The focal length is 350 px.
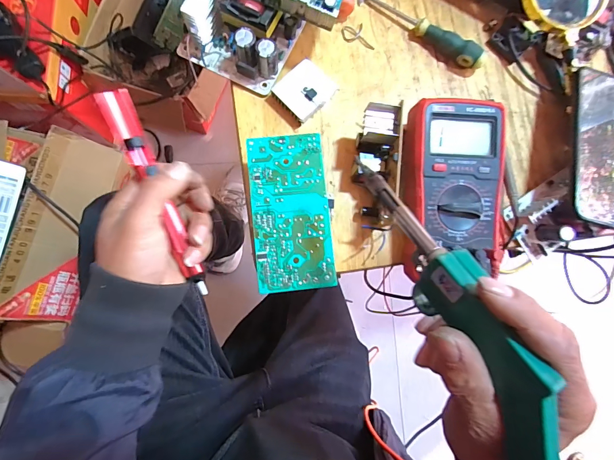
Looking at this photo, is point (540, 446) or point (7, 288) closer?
point (540, 446)

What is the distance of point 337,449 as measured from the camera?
0.403 meters

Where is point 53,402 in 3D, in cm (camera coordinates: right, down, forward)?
(-16.7, 11.3, 22.8)

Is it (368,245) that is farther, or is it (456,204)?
(368,245)

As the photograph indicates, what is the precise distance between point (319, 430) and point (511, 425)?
0.998 ft

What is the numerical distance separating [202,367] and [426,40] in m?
0.464

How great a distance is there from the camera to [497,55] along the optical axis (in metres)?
0.399

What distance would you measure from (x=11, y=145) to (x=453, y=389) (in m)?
0.754

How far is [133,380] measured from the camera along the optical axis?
0.846 feet

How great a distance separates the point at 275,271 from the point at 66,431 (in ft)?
0.609

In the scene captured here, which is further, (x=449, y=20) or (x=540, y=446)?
(x=449, y=20)

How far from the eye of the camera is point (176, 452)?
0.388m

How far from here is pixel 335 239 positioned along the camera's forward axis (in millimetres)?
371

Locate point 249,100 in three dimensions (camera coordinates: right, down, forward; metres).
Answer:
(-0.063, -0.142, 0.381)

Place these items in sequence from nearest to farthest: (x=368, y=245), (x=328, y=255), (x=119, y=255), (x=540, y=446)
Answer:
(x=540, y=446) → (x=119, y=255) → (x=328, y=255) → (x=368, y=245)

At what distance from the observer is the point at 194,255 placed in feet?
0.984

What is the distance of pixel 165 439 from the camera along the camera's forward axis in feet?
1.257

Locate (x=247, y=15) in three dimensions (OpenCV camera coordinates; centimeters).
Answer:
(-6.0, -21.4, 34.8)

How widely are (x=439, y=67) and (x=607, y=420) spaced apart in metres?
1.106

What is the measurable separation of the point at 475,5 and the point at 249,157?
1.066ft

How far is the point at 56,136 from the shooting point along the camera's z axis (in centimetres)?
53.8

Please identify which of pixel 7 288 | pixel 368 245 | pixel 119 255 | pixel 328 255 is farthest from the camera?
pixel 7 288

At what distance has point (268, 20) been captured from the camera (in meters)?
0.342
